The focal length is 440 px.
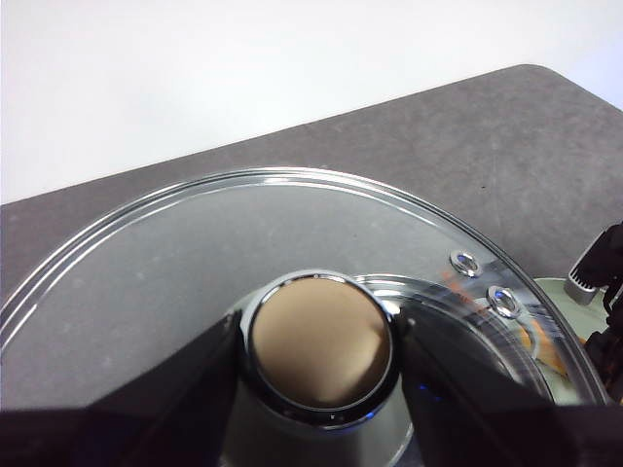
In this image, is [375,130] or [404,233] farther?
[375,130]

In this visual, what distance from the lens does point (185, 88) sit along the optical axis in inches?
27.67

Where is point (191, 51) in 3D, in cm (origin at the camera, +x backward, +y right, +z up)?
(-67.4, -19.3, 27.8)

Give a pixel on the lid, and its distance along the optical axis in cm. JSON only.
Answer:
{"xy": [175, 264], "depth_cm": 17.6}

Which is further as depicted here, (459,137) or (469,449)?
(459,137)

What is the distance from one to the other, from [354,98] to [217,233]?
73.9cm

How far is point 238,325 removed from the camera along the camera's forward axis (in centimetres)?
11.8

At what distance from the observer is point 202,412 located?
0.303 ft

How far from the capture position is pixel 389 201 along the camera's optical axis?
203 millimetres

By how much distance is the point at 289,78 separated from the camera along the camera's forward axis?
2.545 feet

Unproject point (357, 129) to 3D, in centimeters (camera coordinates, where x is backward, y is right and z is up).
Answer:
(-83.4, 7.4, 19.7)

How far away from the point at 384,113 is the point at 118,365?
0.800 m

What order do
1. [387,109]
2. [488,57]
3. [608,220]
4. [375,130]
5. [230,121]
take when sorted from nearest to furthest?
1. [608,220]
2. [230,121]
3. [375,130]
4. [387,109]
5. [488,57]

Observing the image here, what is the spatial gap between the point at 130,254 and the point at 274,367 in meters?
0.098

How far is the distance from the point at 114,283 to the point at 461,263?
0.455 feet

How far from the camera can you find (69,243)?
0.570 feet

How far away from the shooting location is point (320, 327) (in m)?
0.112

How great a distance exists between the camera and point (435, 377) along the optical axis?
0.093 meters
